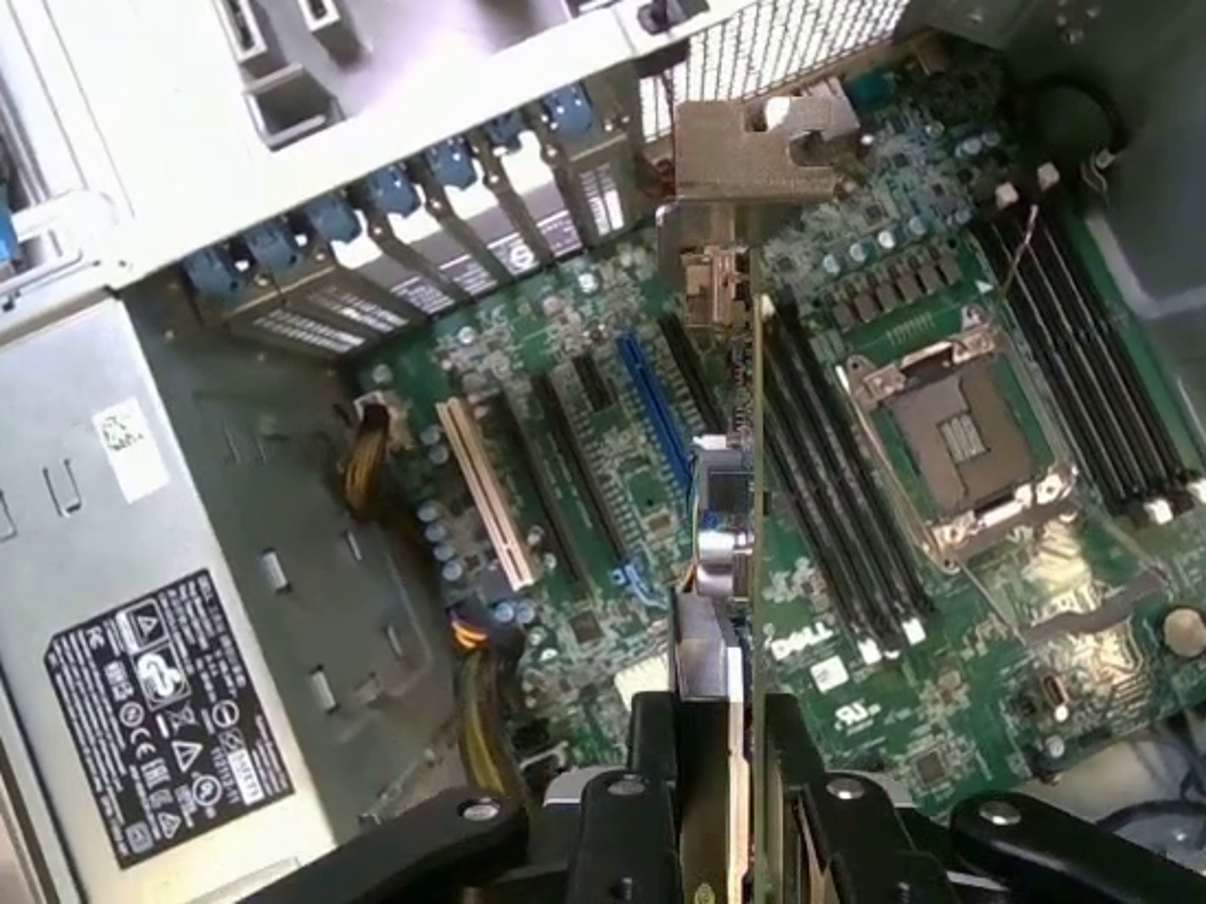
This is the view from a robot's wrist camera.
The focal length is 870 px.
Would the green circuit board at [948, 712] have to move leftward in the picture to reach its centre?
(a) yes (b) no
(a) yes
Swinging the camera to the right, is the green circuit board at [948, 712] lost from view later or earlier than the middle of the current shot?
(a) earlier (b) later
(b) later
